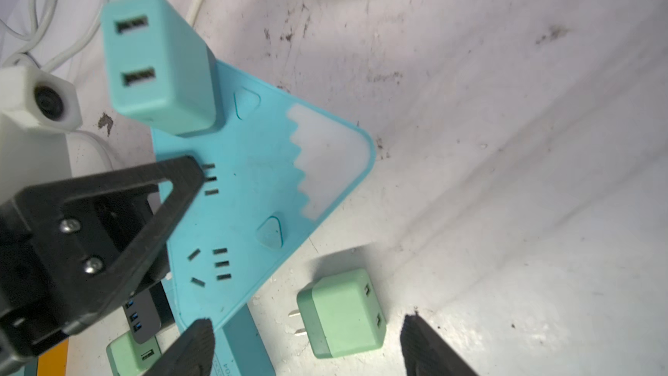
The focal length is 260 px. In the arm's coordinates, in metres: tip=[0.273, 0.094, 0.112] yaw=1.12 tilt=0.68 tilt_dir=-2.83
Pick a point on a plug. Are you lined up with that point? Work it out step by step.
Plug: at (159, 59)
Where the gripper would land if lowered vertically: (368, 262)
Error right in the image ≈ -0.043 m
Error up in the image ≈ 0.090 m
Image right, in the arm's axes = (cos(yaw), sin(yaw)) = (cos(1.12), sin(1.12)) = (0.436, 0.900)
Image up, in the arm's axes = (-sin(yaw), cos(yaw)) = (-0.900, 0.436)
Move = error right * image right + error up * image up = -0.043 * (0.436, 0.900) + 0.090 * (-0.900, 0.436) = (-0.100, 0.001) m
New position = tip + move = (0.273, 0.094) + (-0.100, 0.001) = (0.173, 0.095) m
Length of the move = sqrt((-0.100)^2 + 0.001^2) = 0.100 m
Lined up (within 0.02 m)? 0.100 >= 0.02, so no
